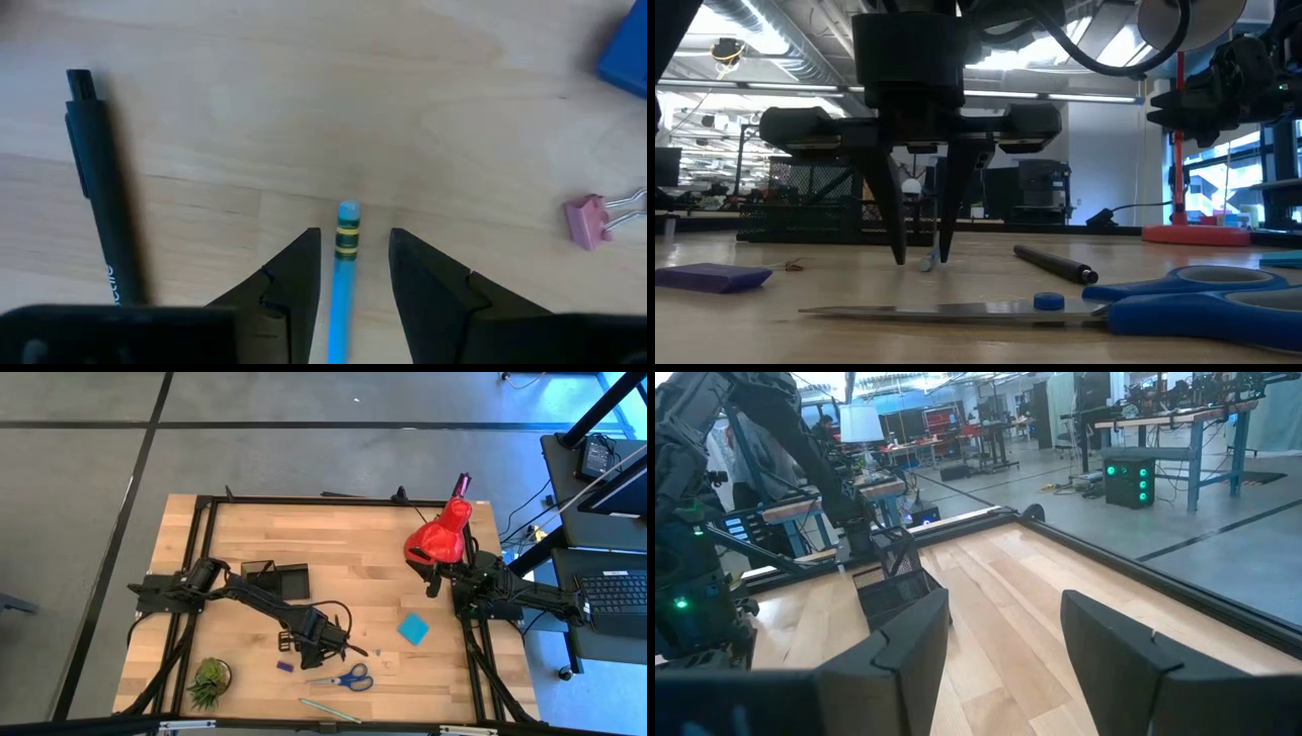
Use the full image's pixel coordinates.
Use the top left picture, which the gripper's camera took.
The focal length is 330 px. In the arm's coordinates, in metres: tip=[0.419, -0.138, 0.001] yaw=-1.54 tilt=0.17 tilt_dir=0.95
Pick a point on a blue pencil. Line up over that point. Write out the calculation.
Blue pencil: pixel (344, 278)
Spot straight below the gripper: (356, 240)
Gap right in the picture ≈ -0.004 m
Gap up in the picture ≈ -0.015 m
Picture right, in the arm's axes = (cos(yaw), sin(yaw)) = (cos(-1.54), sin(-1.54)) = (0.031, -1.000)
Picture up, in the arm's axes = (-sin(yaw), cos(yaw)) = (1.000, 0.031)
Move = gap right * picture right + gap up * picture up = -0.004 * (0.031, -1.000) + (-0.015) * (1.000, 0.031) = (-0.015, 0.004) m
Target = tip + move = (0.419, -0.138) + (-0.015, 0.004) = (0.404, -0.134) m
Distance to move = sqrt((-0.015)^2 + 0.004^2) = 0.016 m
Already lined up (within 0.02 m)? 0.016 < 0.02, so yes
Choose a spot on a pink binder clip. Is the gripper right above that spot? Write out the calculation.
Pink binder clip: pixel (586, 220)
Spot straight below the gripper: (356, 240)
Gap right in the picture ≈ 0.073 m
Gap up in the picture ≈ 0.008 m
Picture right, in the arm's axes = (cos(yaw), sin(yaw)) = (cos(-1.54), sin(-1.54)) = (0.031, -1.000)
Picture up, in the arm's axes = (-sin(yaw), cos(yaw)) = (1.000, 0.031)
Move = gap right * picture right + gap up * picture up = 0.073 * (0.031, -1.000) + 0.008 * (1.000, 0.031) = (0.010, -0.073) m
Target = tip + move = (0.419, -0.138) + (0.010, -0.073) = (0.429, -0.211) m
Distance to move = sqrt(0.010^2 + (-0.073)^2) = 0.074 m
Lined up (within 0.02 m)? 0.074 >= 0.02, so no
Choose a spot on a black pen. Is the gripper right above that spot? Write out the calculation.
Black pen: pixel (96, 192)
Spot straight below the gripper: (356, 240)
Gap right in the picture ≈ -0.087 m
Gap up in the picture ≈ 0.017 m
Picture right, in the arm's axes = (cos(yaw), sin(yaw)) = (cos(-1.54), sin(-1.54)) = (0.031, -1.000)
Picture up, in the arm's axes = (-sin(yaw), cos(yaw)) = (1.000, 0.031)
Move = gap right * picture right + gap up * picture up = -0.087 * (0.031, -1.000) + 0.017 * (1.000, 0.031) = (0.014, 0.088) m
Target = tip + move = (0.419, -0.138) + (0.014, 0.088) = (0.433, -0.050) m
Distance to move = sqrt(0.014^2 + 0.088^2) = 0.089 m
Lined up (within 0.02 m)? 0.089 >= 0.02, so no
